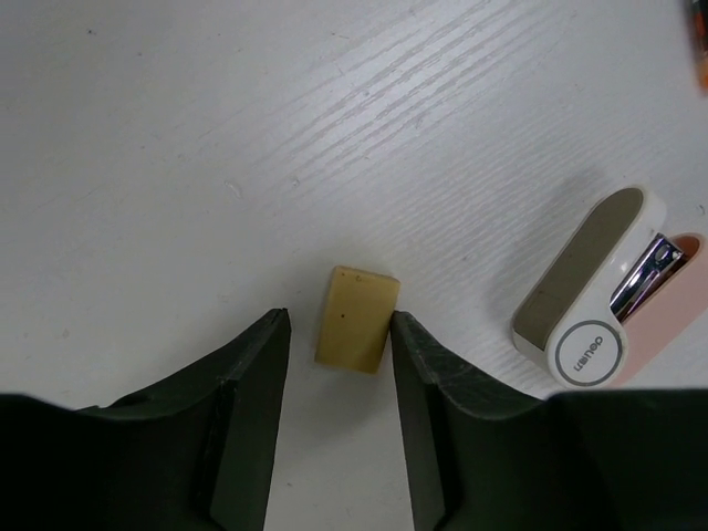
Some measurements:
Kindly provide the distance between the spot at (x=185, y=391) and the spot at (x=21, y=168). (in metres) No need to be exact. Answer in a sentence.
As the crow flies, the spot at (x=185, y=391) to the spot at (x=21, y=168) is 0.12 metres.
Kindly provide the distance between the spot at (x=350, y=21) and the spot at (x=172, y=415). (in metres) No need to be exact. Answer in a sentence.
As the crow flies, the spot at (x=350, y=21) to the spot at (x=172, y=415) is 0.13 metres.
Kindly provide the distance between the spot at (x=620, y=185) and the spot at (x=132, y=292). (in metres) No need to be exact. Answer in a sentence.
As the crow flies, the spot at (x=620, y=185) to the spot at (x=132, y=292) is 0.17 metres.
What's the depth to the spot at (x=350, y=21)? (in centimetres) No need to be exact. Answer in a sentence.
The range from the camera to the spot at (x=350, y=21) is 14 centimetres.
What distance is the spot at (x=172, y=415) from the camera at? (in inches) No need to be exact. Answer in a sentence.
The camera sees the spot at (x=172, y=415) at a depth of 2 inches.
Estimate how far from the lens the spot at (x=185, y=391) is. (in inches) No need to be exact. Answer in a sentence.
Looking through the camera, the spot at (x=185, y=391) is about 3 inches away.
